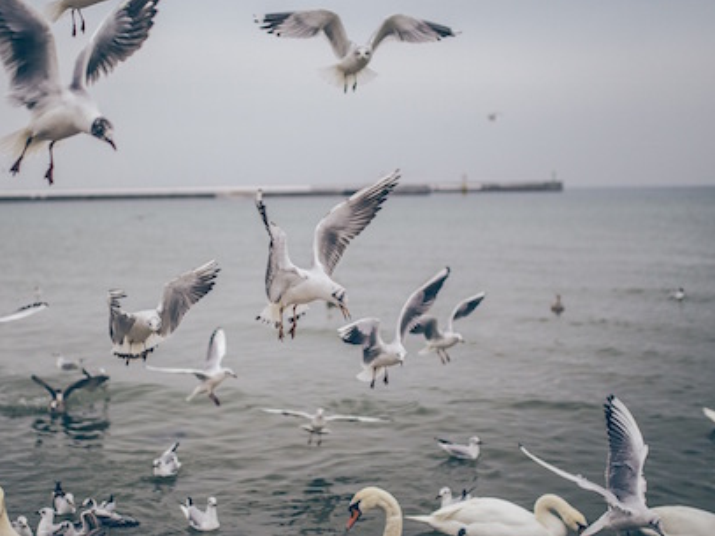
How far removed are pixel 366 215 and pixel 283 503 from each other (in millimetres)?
5173

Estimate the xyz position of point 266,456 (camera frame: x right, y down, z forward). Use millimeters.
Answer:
(-1452, 2963, 11936)

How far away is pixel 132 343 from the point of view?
20.9 feet

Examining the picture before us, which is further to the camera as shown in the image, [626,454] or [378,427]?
[378,427]

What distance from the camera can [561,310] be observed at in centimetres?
2585

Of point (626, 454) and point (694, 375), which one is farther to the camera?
point (694, 375)

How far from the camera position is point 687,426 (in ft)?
45.5

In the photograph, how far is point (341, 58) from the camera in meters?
6.84

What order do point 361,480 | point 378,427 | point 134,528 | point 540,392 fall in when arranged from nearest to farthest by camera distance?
point 134,528, point 361,480, point 378,427, point 540,392

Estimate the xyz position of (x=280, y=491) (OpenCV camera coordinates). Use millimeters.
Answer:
(-1087, 3106, 10563)

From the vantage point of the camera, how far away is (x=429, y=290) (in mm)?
8620

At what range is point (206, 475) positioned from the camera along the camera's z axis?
1108 cm

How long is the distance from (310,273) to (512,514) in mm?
4738

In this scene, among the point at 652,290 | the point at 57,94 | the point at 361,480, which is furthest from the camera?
the point at 652,290

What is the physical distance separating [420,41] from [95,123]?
3554 millimetres

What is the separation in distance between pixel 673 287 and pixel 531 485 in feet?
84.5

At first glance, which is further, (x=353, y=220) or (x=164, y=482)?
(x=164, y=482)

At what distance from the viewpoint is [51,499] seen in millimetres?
10017

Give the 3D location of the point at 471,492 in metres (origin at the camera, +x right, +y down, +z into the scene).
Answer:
(1.57, 3.12, 10.74)

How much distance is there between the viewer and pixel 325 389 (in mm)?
16232

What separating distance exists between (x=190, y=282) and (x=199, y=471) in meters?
5.78

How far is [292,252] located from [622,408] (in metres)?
42.4

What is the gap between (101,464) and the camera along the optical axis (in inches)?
450
